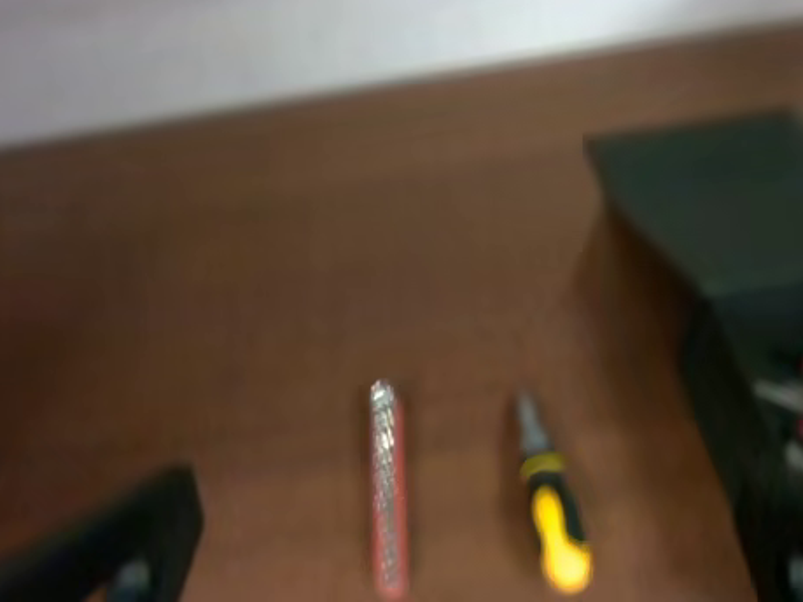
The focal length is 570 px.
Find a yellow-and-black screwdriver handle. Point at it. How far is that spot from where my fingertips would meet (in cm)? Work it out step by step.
Where the fingertips would meet: pixel (466, 489), depth ≈ 9.5 cm
Yellow-and-black screwdriver handle: pixel (565, 552), depth ≈ 29.3 cm
Forward = object depth - fingertip depth = 29.3 - 9.5 = 19.8 cm
Right of the fingertips ≈ 4.9 cm
Down from the fingertips ≈ 10.3 cm
Distance = sqrt(forward^2 + right^2 + down^2) = sqrt(19.8^2 + 4.9^2 + 10.3^2) = 22.9 cm
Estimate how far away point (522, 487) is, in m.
0.35
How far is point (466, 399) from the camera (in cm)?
38.7
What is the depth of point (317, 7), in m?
0.56
